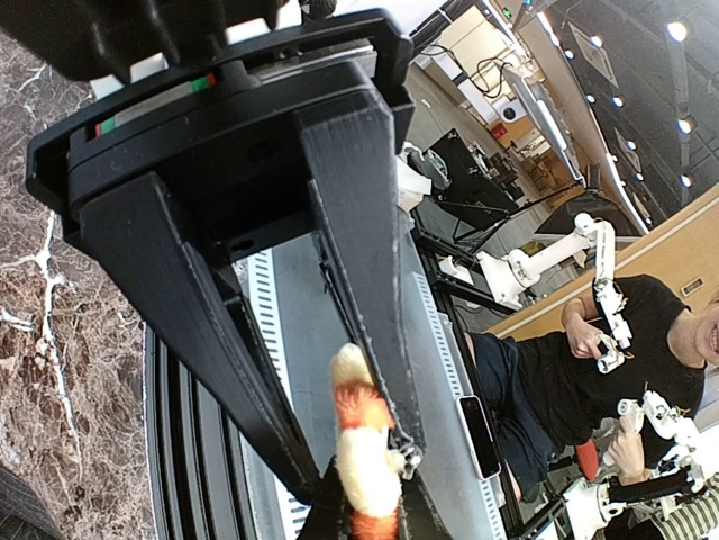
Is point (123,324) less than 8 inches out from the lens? No
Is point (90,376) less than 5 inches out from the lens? No
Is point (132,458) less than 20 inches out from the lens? Yes
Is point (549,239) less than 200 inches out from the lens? Yes
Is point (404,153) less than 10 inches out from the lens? No
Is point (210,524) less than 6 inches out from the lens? No
